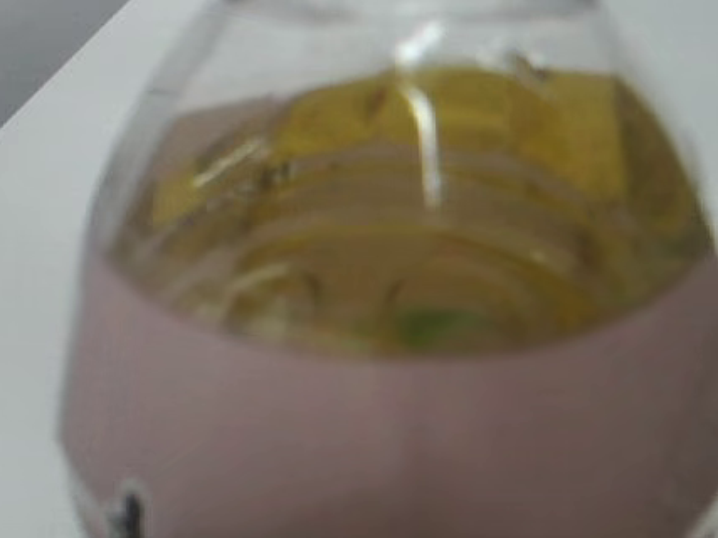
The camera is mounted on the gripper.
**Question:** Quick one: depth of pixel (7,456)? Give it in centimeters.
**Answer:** 33.2 centimeters

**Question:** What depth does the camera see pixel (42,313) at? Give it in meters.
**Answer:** 0.376 meters

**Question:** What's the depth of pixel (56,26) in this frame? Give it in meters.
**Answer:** 0.577 meters

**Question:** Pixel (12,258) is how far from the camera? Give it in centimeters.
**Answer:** 40.2 centimeters

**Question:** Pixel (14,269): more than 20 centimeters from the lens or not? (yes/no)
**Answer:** yes

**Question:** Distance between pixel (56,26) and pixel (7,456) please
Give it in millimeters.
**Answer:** 351 millimeters

